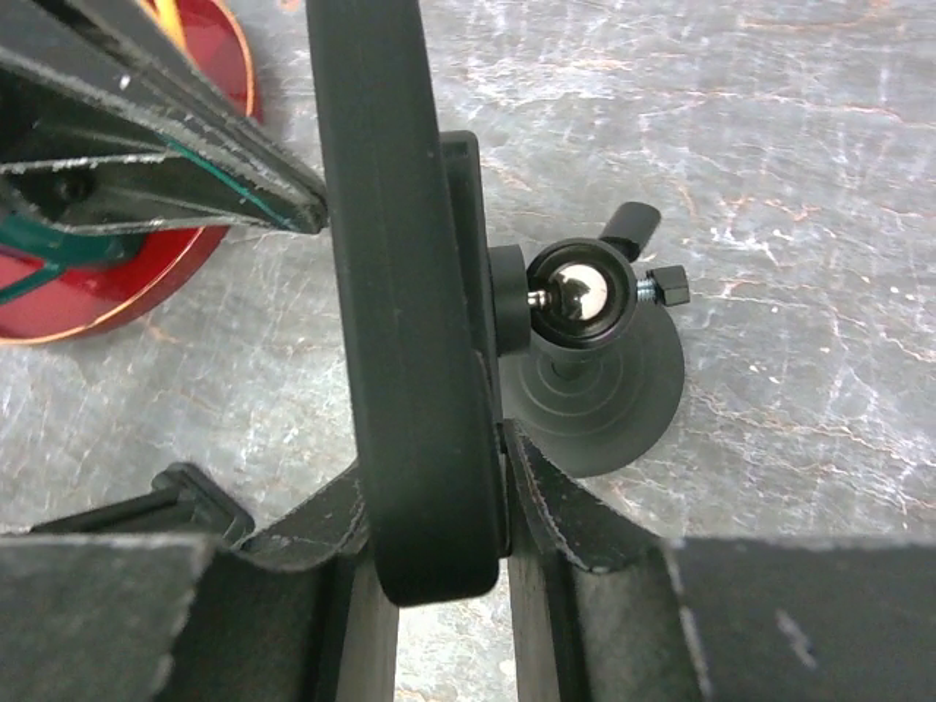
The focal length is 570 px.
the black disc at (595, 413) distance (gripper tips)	15 cm.
